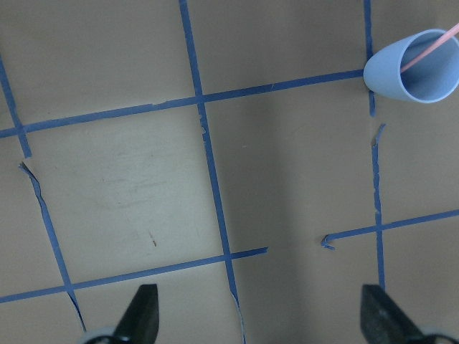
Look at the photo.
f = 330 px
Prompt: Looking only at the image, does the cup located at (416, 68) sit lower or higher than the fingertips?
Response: Higher

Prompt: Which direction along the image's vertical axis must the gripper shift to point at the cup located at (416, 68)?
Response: Up

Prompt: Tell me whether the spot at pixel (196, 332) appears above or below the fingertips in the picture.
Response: Below

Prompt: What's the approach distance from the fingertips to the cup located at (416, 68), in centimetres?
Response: ~30 centimeters

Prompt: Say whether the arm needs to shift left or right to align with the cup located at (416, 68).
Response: Right

